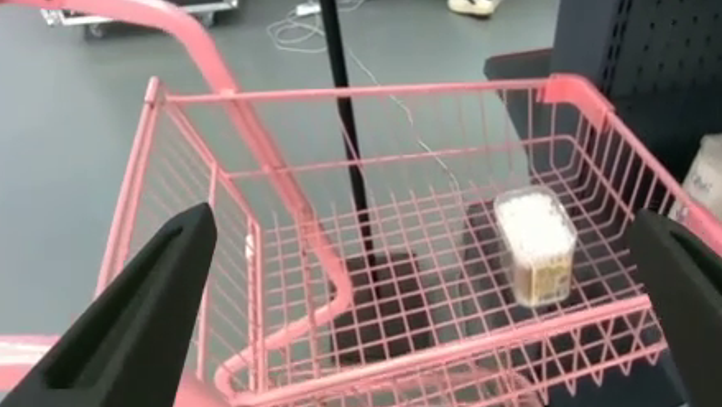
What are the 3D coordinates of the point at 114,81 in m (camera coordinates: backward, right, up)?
(-2.320, -1.030, 0.505)

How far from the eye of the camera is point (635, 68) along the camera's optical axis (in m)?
0.60

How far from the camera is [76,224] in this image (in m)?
1.69

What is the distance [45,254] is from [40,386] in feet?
5.81

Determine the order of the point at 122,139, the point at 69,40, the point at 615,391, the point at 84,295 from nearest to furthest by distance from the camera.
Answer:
1. the point at 615,391
2. the point at 84,295
3. the point at 122,139
4. the point at 69,40

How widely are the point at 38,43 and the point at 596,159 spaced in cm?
281.5

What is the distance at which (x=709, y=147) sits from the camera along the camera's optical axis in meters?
0.55

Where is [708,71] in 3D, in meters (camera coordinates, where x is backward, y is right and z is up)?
(-0.612, 0.402, 0.153)

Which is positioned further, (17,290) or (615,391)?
(17,290)

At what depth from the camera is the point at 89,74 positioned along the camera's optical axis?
2378 millimetres

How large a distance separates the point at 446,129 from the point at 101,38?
5.834 feet

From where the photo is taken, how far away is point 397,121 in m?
1.91

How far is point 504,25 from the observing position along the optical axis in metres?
2.35

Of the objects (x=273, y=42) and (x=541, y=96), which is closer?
(x=541, y=96)

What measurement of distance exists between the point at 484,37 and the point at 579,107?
182.3cm

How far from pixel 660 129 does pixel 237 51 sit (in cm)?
207.9

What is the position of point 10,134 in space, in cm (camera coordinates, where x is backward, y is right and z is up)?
(-208.7, -132.0, 25.7)

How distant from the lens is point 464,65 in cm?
214.4

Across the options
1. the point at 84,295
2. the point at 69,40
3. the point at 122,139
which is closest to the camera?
the point at 84,295

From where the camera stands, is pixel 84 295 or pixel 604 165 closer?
pixel 604 165

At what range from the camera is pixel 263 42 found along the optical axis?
248.6cm

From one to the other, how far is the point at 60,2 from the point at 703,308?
0.58m

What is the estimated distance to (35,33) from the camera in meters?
2.76
